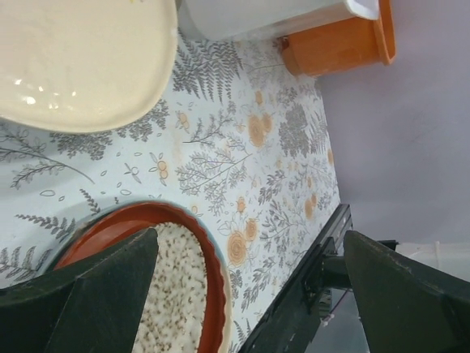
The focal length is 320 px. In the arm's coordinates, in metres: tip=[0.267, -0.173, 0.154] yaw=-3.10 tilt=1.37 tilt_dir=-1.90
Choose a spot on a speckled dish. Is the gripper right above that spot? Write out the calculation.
Speckled dish: at (132, 218)
Going straight down, the gripper lands at: (76, 250)
Error right in the picture ≈ 0.026 m
Error up in the picture ≈ 0.025 m
Picture right, in the arm's axes = (cos(yaw), sin(yaw)) = (cos(-3.10), sin(-3.10)) = (-0.999, -0.042)
Picture up, in the arm's axes = (-sin(yaw), cos(yaw)) = (0.042, -0.999)
Move = error right × picture right + error up × picture up = 0.026 × (-0.999, -0.042) + 0.025 × (0.042, -0.999) = (-0.025, -0.026) m
New position = tip + move = (0.267, -0.173) + (-0.025, -0.026) = (0.242, -0.199) m
Distance to move = √((-0.025)² + (-0.026)²) = 0.036 m
Lined up (within 0.02 m)? 0.036 ≥ 0.02, so no
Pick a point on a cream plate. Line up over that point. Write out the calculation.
Cream plate: at (87, 65)
Going straight down, the gripper lands at: (76, 250)
Error right in the picture ≈ -0.040 m (measured parallel to the ground, though from here the point appears right of the landing spot)
Error up in the picture ≈ 0.103 m
Picture right, in the arm's axes = (cos(yaw), sin(yaw)) = (cos(-3.10), sin(-3.10)) = (-0.999, -0.042)
Picture up, in the arm's axes = (-sin(yaw), cos(yaw)) = (0.042, -0.999)
Move = error right × picture right + error up × picture up = -0.040 × (-0.999, -0.042) + 0.103 × (0.042, -0.999) = (0.044, -0.101) m
New position = tip + move = (0.267, -0.173) + (0.044, -0.101) = (0.311, -0.274) m
Distance to move = √(0.044² + (-0.101)²) = 0.110 m
Lined up before moving (within 0.02 m)? 0.110 ≥ 0.02, so no
